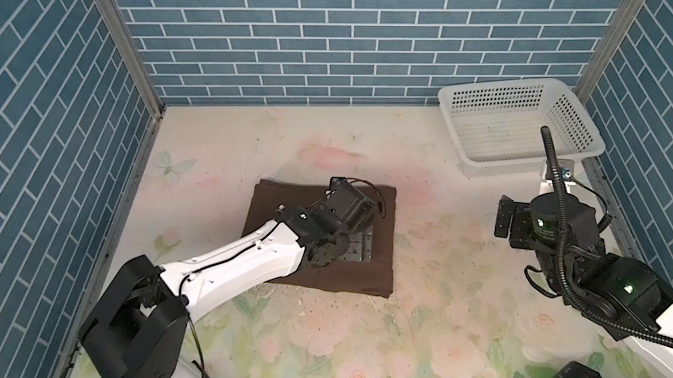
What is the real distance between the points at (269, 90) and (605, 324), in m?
0.967
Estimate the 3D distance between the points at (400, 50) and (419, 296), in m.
0.596
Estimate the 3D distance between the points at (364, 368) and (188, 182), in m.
0.593
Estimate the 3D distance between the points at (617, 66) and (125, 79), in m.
1.241
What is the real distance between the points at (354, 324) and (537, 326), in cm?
35.6
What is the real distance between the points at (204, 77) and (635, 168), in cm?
109.8
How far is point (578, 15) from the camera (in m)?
1.055
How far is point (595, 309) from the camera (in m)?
0.492
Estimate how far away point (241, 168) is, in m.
1.101
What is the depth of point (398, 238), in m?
0.976
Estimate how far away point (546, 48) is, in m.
1.128
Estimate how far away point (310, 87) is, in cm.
122.4
